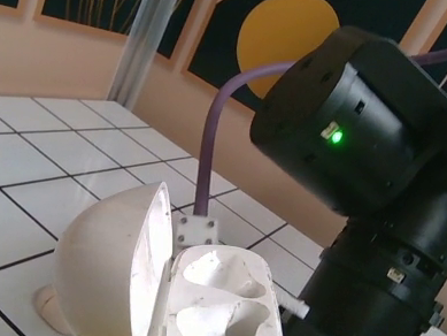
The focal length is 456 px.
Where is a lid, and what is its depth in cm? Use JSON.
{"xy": [107, 282], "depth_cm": 6.6}
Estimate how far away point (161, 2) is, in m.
0.824
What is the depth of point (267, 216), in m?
0.710
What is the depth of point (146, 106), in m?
0.899
